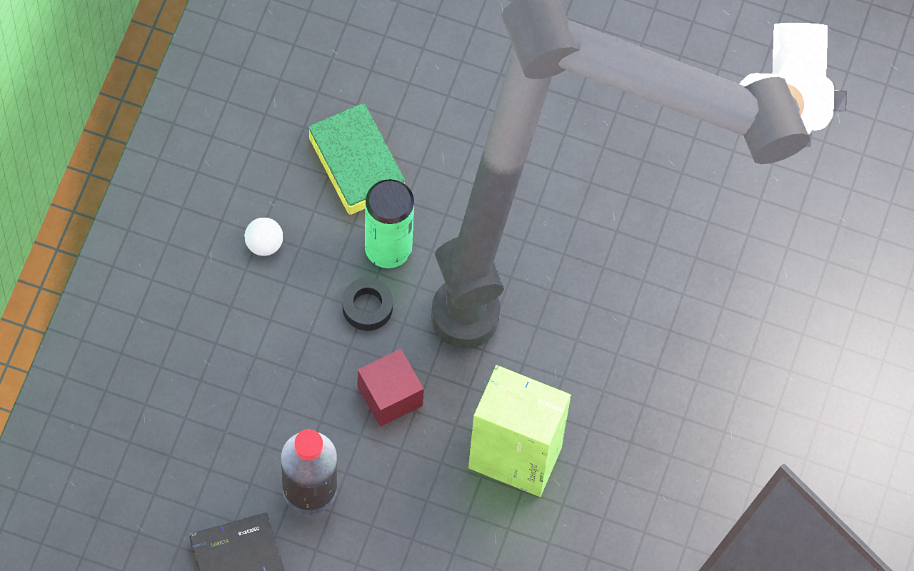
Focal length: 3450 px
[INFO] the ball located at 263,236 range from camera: 3.8 meters
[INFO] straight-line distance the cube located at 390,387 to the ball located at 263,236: 0.2 meters
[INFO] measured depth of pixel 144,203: 3.9 meters
